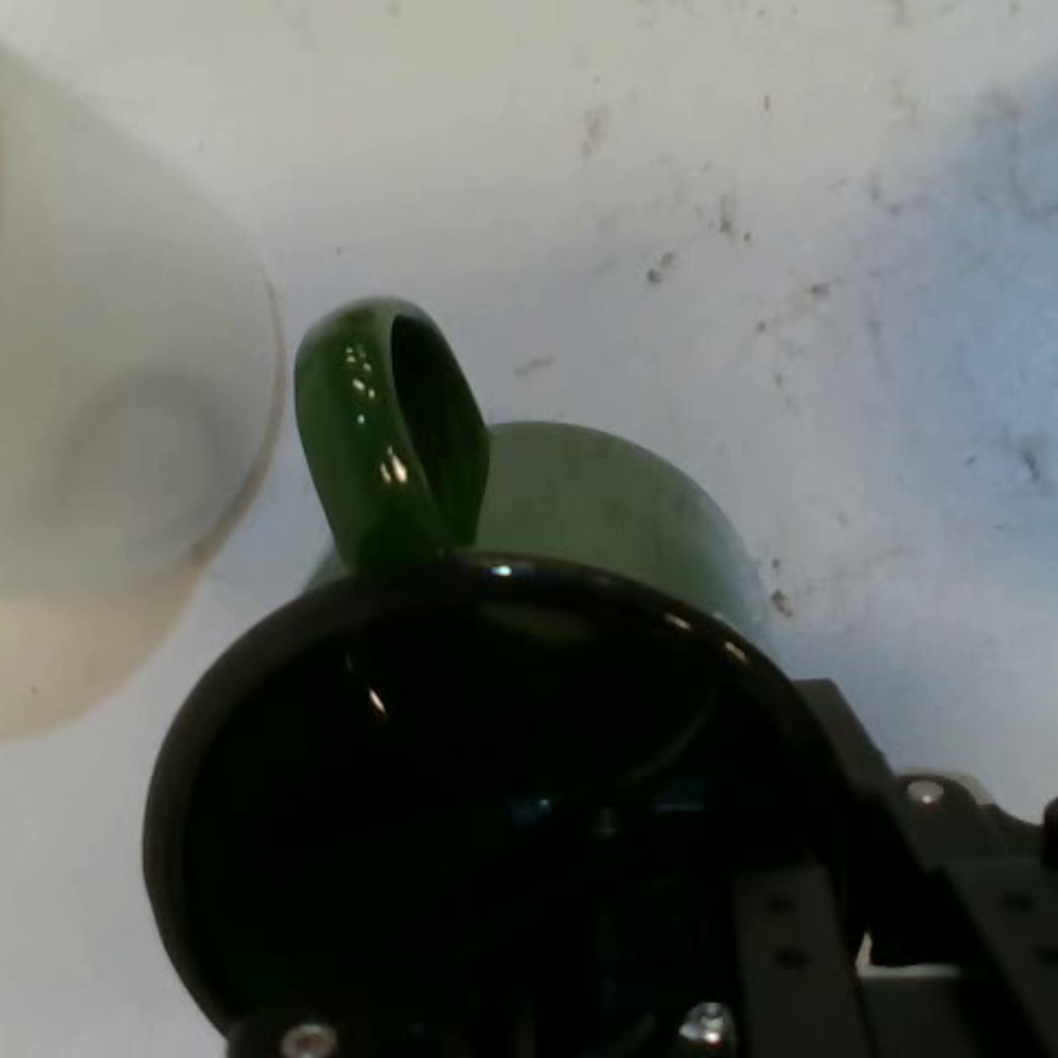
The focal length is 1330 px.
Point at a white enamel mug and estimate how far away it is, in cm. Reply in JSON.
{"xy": [60, 441], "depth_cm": 22.4}
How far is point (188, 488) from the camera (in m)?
0.267
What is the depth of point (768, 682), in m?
0.148
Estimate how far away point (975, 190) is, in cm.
24.5
